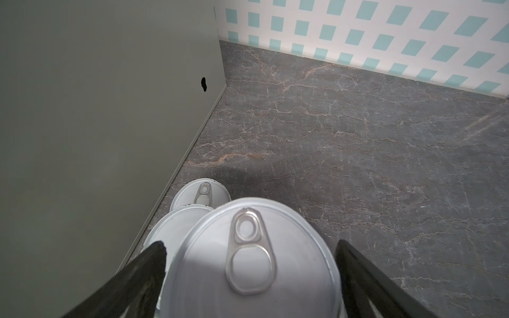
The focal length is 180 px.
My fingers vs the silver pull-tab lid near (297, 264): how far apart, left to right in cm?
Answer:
right: 2.2
